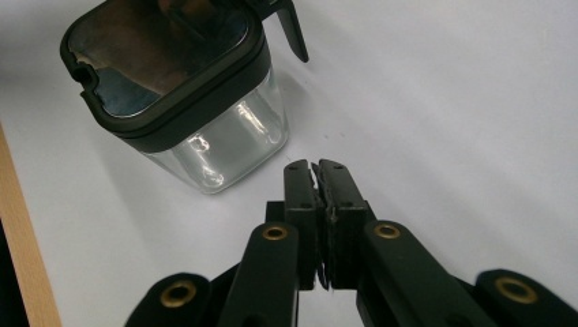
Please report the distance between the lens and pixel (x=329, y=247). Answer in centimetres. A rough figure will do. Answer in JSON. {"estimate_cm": 8}
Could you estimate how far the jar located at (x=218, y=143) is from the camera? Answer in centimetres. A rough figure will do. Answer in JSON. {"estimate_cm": 14}
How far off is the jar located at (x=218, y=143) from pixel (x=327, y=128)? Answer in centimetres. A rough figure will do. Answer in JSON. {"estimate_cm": 8}
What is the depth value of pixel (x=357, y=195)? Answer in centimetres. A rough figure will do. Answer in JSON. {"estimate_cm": 8}
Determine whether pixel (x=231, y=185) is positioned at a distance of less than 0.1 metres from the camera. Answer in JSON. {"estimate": false}
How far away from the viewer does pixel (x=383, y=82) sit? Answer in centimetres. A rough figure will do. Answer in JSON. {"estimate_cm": 20}
